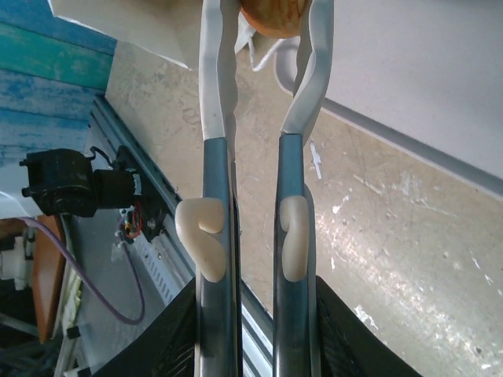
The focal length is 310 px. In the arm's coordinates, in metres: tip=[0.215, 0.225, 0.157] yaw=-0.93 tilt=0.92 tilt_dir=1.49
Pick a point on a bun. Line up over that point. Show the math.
Bun: at (271, 17)
Where the gripper would land: (418, 245)
Error right in the picture: about -0.011 m
Error up in the picture: about 0.103 m
Picture right, in the arm's axes = (cos(yaw), sin(yaw)) = (cos(-0.93), sin(-0.93)) = (0.598, -0.802)
Picture up, in the arm's axes = (-sin(yaw), cos(yaw)) = (0.802, 0.598)
Move = error right * picture right + error up * picture up = -0.011 * (0.598, -0.802) + 0.103 * (0.802, 0.598) = (0.076, 0.070) m
Goal = tip + move = (0.215, 0.225) + (0.076, 0.070) = (0.291, 0.295) m
Distance to move = sqrt(0.076^2 + 0.070^2) = 0.103 m
Lined up to begin with (within 0.02 m)? 0.103 >= 0.02, so no
